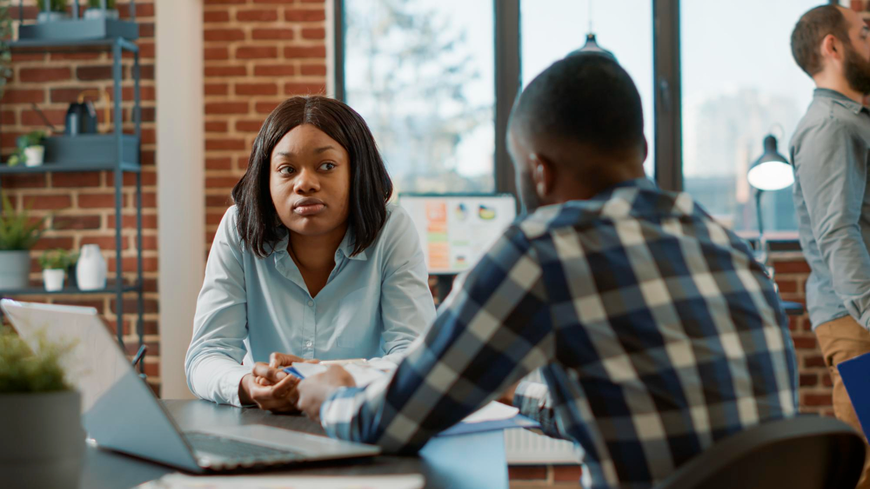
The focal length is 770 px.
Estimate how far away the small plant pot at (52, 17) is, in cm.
286.3
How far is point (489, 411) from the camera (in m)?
1.214
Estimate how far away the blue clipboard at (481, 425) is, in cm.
117.4
